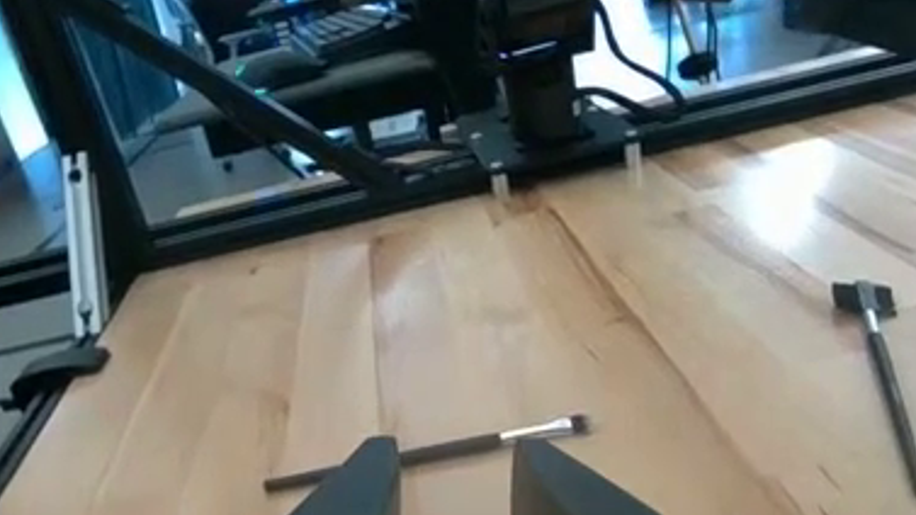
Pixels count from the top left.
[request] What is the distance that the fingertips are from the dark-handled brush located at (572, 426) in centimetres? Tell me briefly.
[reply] From the fingertips, the distance to the dark-handled brush located at (572, 426) comes to 23.7 centimeters.
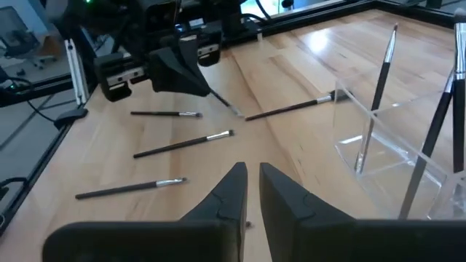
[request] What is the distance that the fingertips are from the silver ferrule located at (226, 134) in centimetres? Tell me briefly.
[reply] From the fingertips, the distance to the silver ferrule located at (226, 134) comes to 21.3 centimeters.
